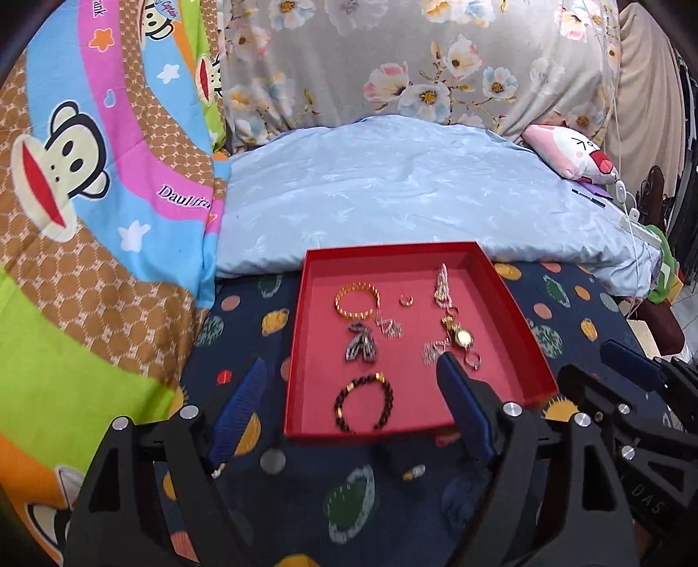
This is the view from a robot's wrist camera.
<question>What's the distance from my viewpoint to the spot at (x=288, y=68)? A rough figure will do. Use a full sentence.</question>
<answer>The depth of the spot at (x=288, y=68) is 742mm.</answer>
<question>What's the distance from my viewpoint to the spot at (x=467, y=462)? A rough figure will do. Use a full sentence.</question>
<answer>The depth of the spot at (x=467, y=462) is 183mm.</answer>
<question>What's the distance from my viewpoint to the spot at (x=389, y=376)? A rough figure will do. Use a full sentence.</question>
<answer>The depth of the spot at (x=389, y=376) is 261mm.</answer>
<question>What's the distance from my viewpoint to the spot at (x=159, y=430)? A rough figure will do. Use a full sentence.</question>
<answer>The depth of the spot at (x=159, y=430) is 63mm.</answer>
<question>What's the distance from my viewpoint to the spot at (x=184, y=166)? A rough figure will do. Use a full sentence.</question>
<answer>The depth of the spot at (x=184, y=166) is 447mm.</answer>
<question>What's the distance from my viewpoint to the spot at (x=313, y=315)? A rough figure will do. Use a full sentence.</question>
<answer>The depth of the spot at (x=313, y=315) is 329mm.</answer>
